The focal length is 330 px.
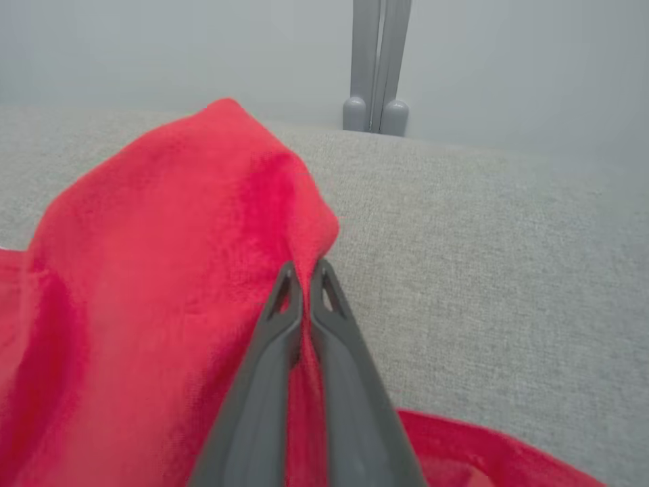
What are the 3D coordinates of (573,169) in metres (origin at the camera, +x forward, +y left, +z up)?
(0.270, -0.191, 0.057)

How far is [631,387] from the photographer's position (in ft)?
0.53

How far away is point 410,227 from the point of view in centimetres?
22.2

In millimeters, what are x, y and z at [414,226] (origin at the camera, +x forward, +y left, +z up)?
(222, -57, 11)

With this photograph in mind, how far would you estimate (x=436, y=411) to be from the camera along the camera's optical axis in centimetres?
15.5

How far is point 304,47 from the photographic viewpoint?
0.51 meters

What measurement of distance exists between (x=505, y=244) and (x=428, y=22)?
15.08 inches

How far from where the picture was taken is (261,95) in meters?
0.60

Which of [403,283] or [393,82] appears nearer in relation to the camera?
[403,283]

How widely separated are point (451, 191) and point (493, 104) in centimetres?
35.8

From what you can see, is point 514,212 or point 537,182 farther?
point 537,182

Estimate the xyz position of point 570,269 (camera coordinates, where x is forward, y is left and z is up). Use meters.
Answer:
(0.203, -0.142, -0.015)

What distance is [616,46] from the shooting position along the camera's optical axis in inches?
16.63

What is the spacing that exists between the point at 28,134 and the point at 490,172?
0.44 metres

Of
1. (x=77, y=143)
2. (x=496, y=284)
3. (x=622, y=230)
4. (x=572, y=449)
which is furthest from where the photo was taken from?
(x=77, y=143)

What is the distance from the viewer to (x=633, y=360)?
0.17 metres

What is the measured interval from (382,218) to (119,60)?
0.67 m

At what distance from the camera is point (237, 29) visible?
1.686ft

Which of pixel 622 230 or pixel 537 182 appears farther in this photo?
pixel 537 182

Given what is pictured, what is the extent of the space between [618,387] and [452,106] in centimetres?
46.9

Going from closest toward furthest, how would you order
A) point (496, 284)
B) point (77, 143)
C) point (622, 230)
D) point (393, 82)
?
1. point (496, 284)
2. point (622, 230)
3. point (77, 143)
4. point (393, 82)

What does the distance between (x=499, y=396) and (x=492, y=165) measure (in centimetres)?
18.4

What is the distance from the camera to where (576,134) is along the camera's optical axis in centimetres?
51.9
